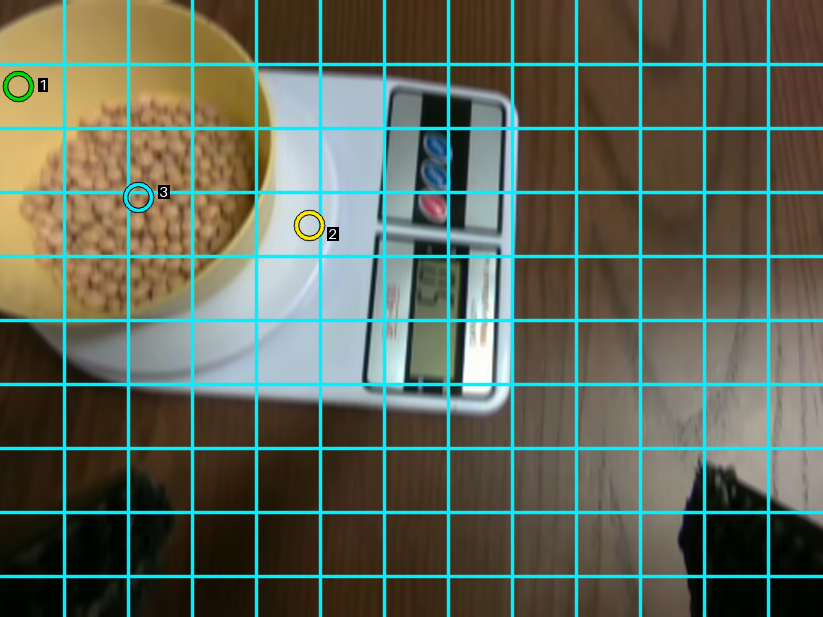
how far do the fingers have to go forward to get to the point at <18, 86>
About 0.149 m.
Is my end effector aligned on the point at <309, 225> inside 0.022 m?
No.
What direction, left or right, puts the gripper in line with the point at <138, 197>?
Left.
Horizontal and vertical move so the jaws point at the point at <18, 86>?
Left by 0.153 m; up by 0.056 m.
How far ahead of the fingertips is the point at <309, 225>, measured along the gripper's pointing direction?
About 0.152 m.
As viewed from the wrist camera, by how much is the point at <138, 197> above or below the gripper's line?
Up by 0.016 m.
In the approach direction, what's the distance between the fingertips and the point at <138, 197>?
About 0.143 m.
